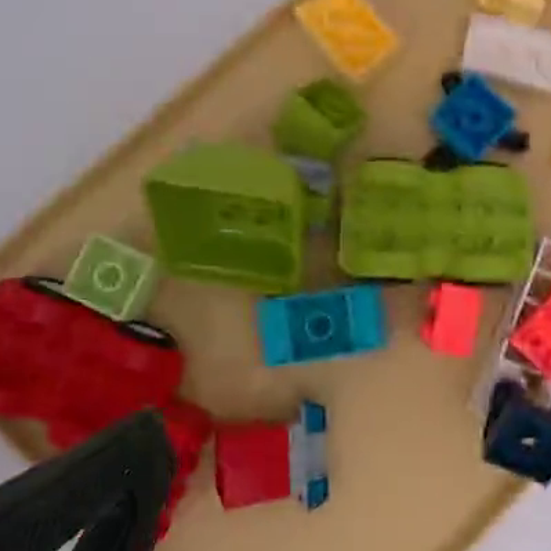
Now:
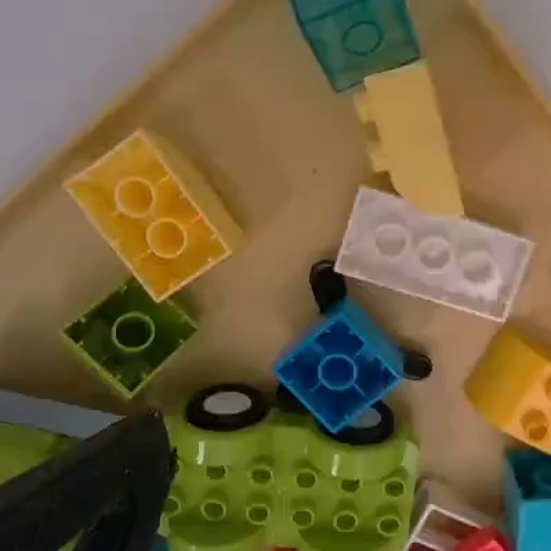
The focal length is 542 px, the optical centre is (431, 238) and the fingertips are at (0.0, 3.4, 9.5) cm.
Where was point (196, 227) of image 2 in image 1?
[375, 34]
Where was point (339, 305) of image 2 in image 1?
[469, 76]
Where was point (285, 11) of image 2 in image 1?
out of view
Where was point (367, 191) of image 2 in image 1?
[476, 15]
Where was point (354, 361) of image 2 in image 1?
[486, 106]
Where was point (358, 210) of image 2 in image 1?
[472, 27]
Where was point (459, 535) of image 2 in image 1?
out of view
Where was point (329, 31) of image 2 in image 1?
out of view
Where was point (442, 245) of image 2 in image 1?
[528, 49]
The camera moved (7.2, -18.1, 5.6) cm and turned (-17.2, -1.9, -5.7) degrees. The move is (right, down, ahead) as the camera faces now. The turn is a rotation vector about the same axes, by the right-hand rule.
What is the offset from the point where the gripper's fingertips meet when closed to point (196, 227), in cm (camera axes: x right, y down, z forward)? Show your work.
In image 1: (375, 34)
Lens distortion: small
Without the rotation = (375, 34) rotated by (17.2, 1.9, 5.7) degrees = (418, -187)
Parallax in y = -187 - 227 = -414 px
Pixels from centre = -187 - 238 = -425 px
Depth = (focal length * move down - pixels from centre * move ahead) / parallax = (542 * (-18.1) - (-425) * 5.6) / (-414) = (-9810.2 - (-2380)) / (-414) = -7430.2 / (-414) = 17.9 cm
Right of the camera = (x - centre x) * depth / focal length = (196 - 431) * 17.9 / 542 = -7.8 cm
Down from the camera = (y - centre y) * depth / focal length = (227 - 238) * 17.9 / 542 = -0.4 cm
From the fingertips = (right, down, depth) - fingertips = (-7.8, -0.4, 17.9) - (0.0, 3.4, 9.5) = (-7.8, -3.8, 8.4) cm
Would the fingertips close on that exact spot? no
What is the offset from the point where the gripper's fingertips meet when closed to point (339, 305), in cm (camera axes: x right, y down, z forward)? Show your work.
In image 1: (469, 76)
Lens distortion: small
Without the rotation = (469, 76) rotated by (17.2, 1.9, 5.7) degrees = (522, -119)
Parallax in y = -119 - 305 = -424 px
Pixels from centre = -119 - 238 = -357 px
Depth = (focal length * move down - pixels from centre * move ahead) / parallax = (542 * (-18.1) - (-357) * 5.6) / (-424) = (-9810.2 - (-1999.2)) / (-424) = -7811 / (-424) = 18.4 cm
Right of the camera = (x - centre x) * depth / focal length = (339 - 431) * 18.4 / 542 = -3.1 cm
Down from the camera = (y - centre y) * depth / focal length = (305 - 238) * 18.4 / 542 = 2.3 cm
From the fingertips = (right, down, depth) - fingertips = (-3.1, 2.3, 18.4) - (0.0, 3.4, 9.5) = (-3.1, -1.1, 8.9) cm
Would the fingertips close on that exact spot? no
